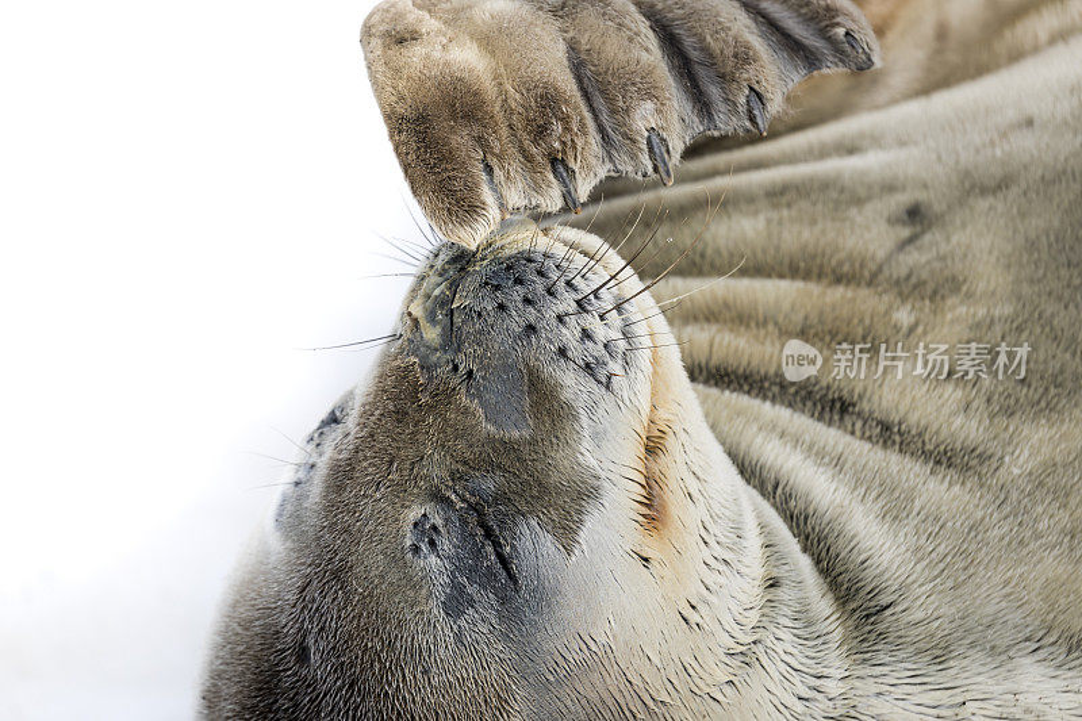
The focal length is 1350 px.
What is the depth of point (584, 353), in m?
0.664
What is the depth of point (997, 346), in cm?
83.5
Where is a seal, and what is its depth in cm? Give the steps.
Pixel: (522, 524)
Edge pixels: (252, 556), (760, 502)
Size in the image = √((760 − 252)² + (556 − 502)²) = 511 px
Real size ≈ 25.0 cm
Distance from the camera = focal length × real size / size in the image = 1350 × 25.0 / 511 = 66.0 cm
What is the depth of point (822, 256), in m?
0.934
